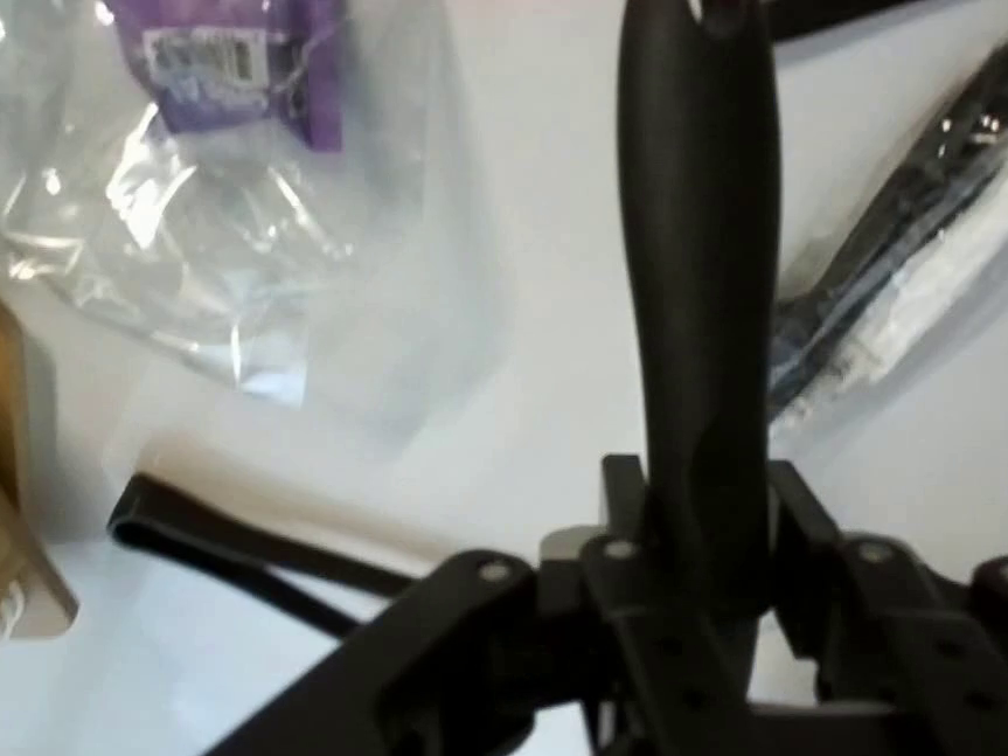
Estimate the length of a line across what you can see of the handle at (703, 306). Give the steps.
Physical size ≈ 2.1 cm
Opposite edges: (634, 306), (771, 306)
Apparent size = 771 - 634 = 137 px
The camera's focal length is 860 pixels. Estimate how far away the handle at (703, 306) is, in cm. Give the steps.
Depth = focal length · physical size / apparent size = 860 · 2.1 / 137 = 13.2 cm
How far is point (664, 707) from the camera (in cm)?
8.7
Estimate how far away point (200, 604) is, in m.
0.399
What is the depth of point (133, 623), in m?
0.412
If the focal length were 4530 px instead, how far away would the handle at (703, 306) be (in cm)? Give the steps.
Depth = focal length · physical size / apparent size = 4530 · 2.1 / 137 = 69.4 cm
